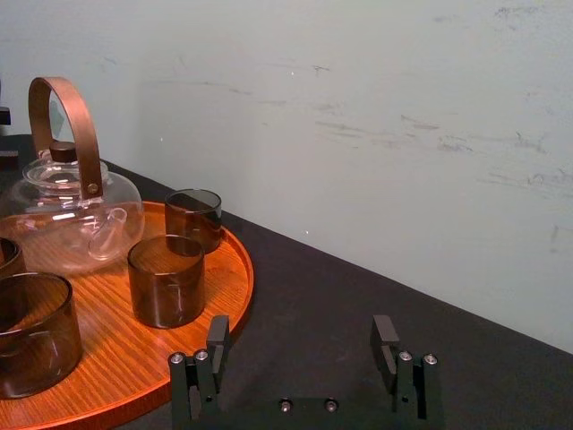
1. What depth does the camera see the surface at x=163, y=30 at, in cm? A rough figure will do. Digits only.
50
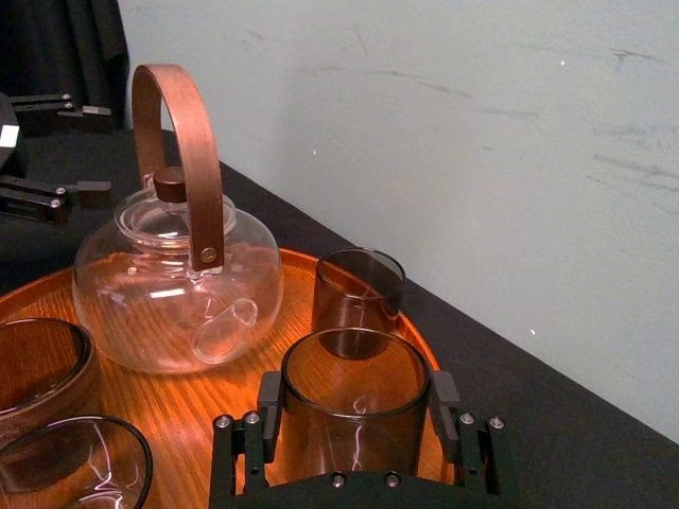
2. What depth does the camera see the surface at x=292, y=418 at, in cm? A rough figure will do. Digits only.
17
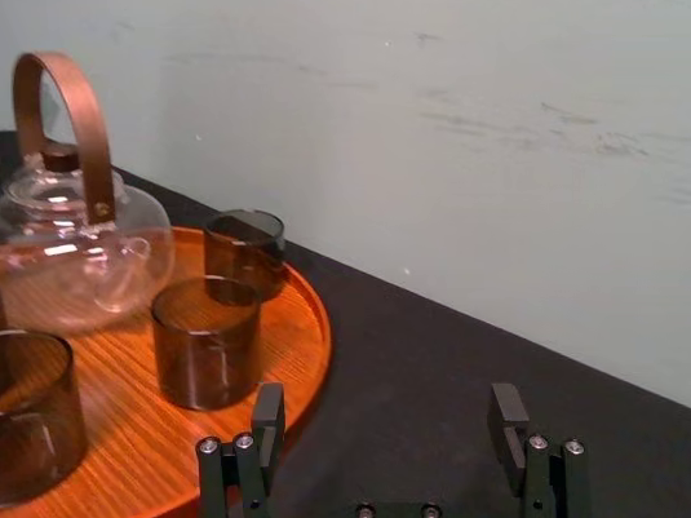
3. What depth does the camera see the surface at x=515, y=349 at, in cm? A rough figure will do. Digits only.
40
